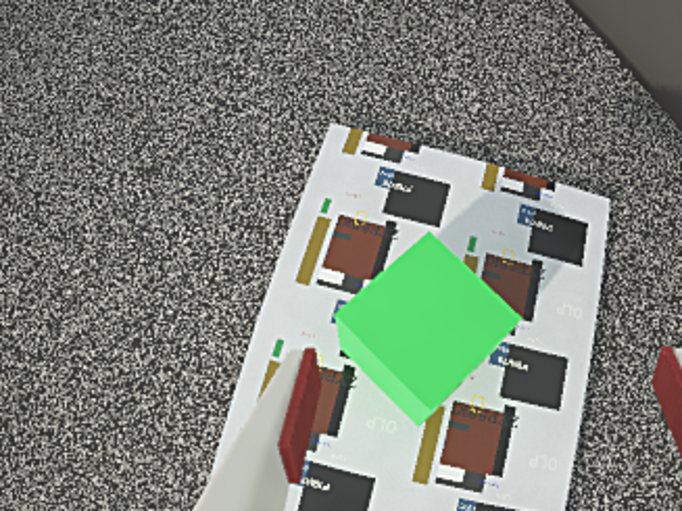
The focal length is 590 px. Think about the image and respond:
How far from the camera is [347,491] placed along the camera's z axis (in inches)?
9.31

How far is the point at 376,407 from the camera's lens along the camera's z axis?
250 millimetres

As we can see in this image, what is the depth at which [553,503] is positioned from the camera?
0.229 m

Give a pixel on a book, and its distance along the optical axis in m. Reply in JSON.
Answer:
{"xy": [491, 449], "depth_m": 0.241}

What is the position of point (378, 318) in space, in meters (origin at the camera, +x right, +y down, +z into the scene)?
(0.014, 0.023, 0.215)

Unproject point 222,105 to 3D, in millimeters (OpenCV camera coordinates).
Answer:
(-72, -88, 335)

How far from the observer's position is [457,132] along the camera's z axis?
0.323 meters

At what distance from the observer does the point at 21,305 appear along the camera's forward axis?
0.291 m

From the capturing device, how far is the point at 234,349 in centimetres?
27.7

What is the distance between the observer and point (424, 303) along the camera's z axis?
216 mm

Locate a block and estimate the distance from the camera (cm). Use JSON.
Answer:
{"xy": [424, 326], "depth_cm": 21.3}

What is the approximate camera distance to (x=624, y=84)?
1.108ft
